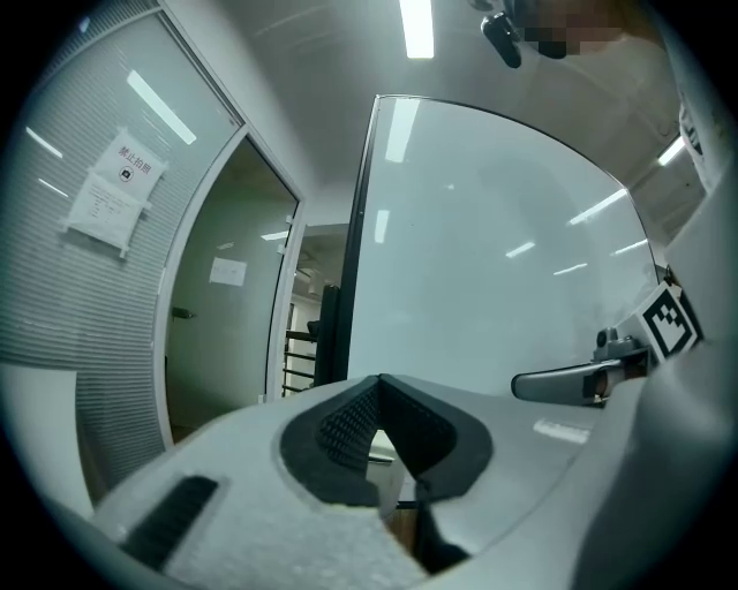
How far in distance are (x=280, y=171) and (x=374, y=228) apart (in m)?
1.595

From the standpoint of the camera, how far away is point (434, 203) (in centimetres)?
24.4

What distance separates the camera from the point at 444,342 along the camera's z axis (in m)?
0.207

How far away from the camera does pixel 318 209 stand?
176.7 cm

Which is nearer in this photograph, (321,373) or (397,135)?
(321,373)

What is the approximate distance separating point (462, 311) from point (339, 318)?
0.525 feet

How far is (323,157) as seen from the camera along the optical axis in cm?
151.9

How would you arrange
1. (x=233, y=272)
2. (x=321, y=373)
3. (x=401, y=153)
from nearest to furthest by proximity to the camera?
(x=321, y=373), (x=401, y=153), (x=233, y=272)

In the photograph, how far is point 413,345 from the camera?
0.208 m

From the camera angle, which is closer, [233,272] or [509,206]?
[509,206]

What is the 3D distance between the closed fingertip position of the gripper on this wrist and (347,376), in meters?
0.112

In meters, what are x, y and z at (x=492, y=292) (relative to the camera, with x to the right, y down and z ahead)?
(0.170, -0.002, 0.215)

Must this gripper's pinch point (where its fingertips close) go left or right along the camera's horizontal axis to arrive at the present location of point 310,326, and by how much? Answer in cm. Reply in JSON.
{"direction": "left", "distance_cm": 8.4}

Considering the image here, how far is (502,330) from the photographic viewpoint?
0.205m

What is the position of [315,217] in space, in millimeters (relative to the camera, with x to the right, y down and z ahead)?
(-612, -837, 1757)

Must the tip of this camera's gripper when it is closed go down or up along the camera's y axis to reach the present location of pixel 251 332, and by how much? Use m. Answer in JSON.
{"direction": "down", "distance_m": 0.276}

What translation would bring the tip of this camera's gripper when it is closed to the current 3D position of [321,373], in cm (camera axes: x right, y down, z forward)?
(-6.8, 4.2, 8.2)

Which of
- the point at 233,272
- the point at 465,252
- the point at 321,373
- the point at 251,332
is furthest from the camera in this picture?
the point at 251,332

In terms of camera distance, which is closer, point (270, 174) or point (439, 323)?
point (439, 323)

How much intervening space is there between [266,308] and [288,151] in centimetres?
143.0

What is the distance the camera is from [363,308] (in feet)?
0.717

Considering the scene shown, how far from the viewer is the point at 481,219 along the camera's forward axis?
236 millimetres

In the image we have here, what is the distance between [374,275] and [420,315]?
0.078m

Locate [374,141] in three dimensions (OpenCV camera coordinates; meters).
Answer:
(0.005, -0.301, 0.277)

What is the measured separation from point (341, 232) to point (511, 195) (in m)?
1.740

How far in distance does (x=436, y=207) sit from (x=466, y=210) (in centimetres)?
5.0

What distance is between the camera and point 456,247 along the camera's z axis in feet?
0.751
